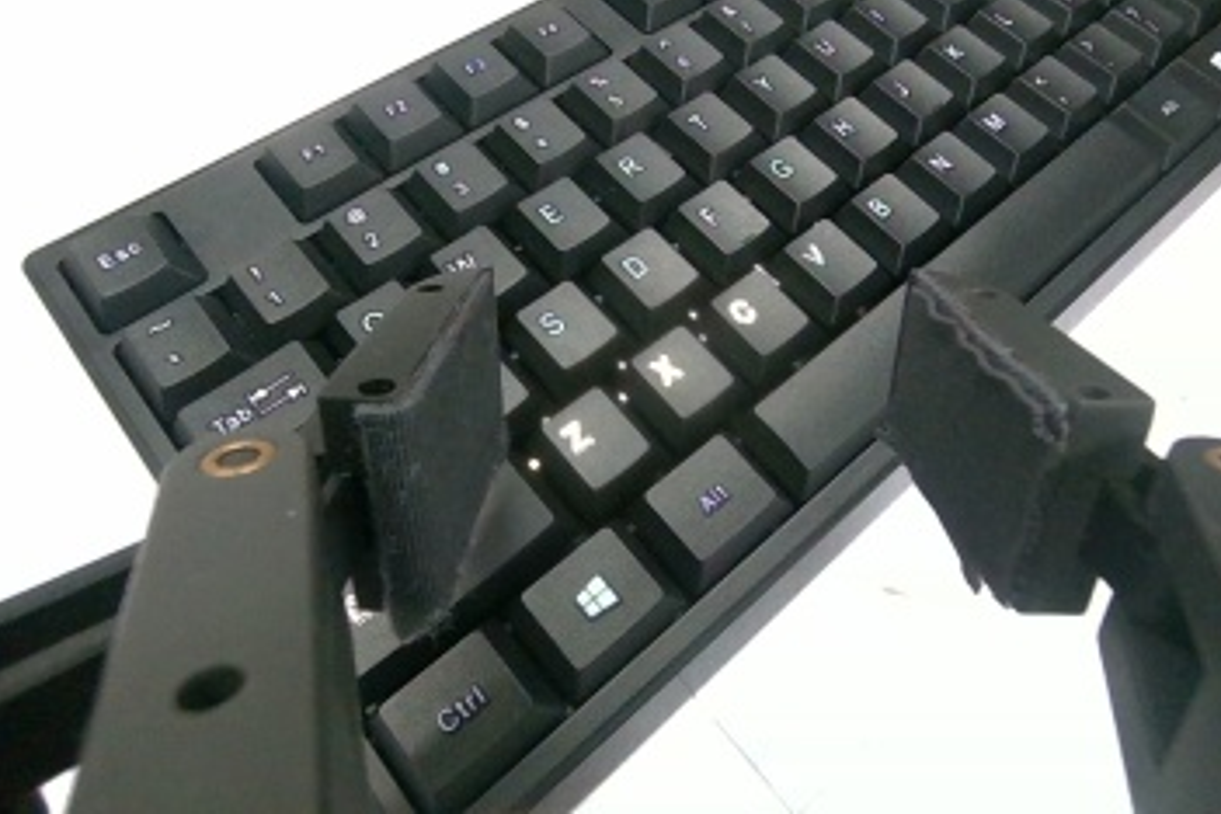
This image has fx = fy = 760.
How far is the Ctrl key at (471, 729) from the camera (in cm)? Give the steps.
Real size ≈ 1.7 cm
Edge pixels: (426, 673), (502, 768)
Size in the image = √((502 - 426)² + (768 - 673)²) = 122 px
Distance from the camera = focal length × real size / size in the image = 760 × 1.7 / 122 = 10.6 cm
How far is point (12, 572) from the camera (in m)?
0.124
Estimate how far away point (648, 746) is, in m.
0.118
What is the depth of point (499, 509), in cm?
11.5
